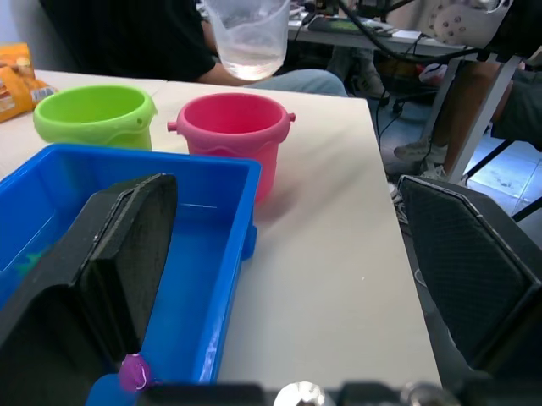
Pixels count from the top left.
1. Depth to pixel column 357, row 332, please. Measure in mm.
247 millimetres
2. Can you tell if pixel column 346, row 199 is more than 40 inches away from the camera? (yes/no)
No
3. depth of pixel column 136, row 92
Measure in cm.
37.3 centimetres
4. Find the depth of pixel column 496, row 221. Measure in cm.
6.6 centimetres
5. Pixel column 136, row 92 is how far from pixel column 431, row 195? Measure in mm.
368 millimetres
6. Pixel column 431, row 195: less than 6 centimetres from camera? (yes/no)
No
